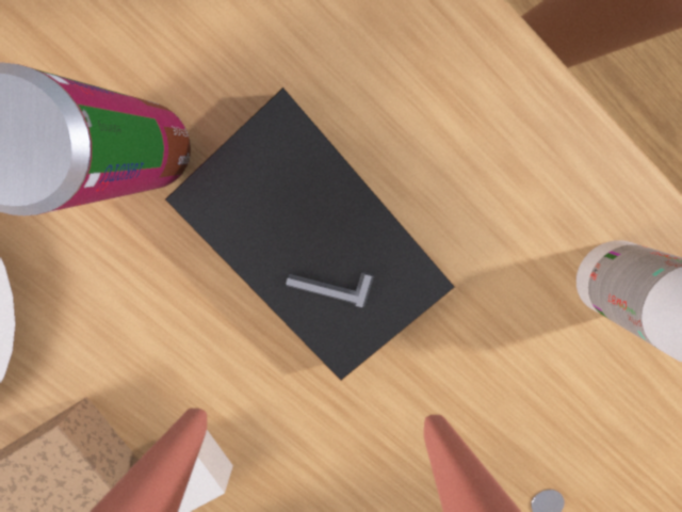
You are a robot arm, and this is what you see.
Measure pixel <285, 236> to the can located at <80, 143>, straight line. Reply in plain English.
I'd say 12.9 centimetres.
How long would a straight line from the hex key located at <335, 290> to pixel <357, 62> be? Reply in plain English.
Looks like 14.0 centimetres.
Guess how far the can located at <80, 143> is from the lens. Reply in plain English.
That's 16.5 centimetres.
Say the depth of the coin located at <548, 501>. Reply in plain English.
35.5 centimetres, roughly.
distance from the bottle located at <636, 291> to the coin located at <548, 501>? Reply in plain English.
That's roughly 19.3 centimetres.
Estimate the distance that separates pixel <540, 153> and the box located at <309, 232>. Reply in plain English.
That's roughly 15.8 centimetres.
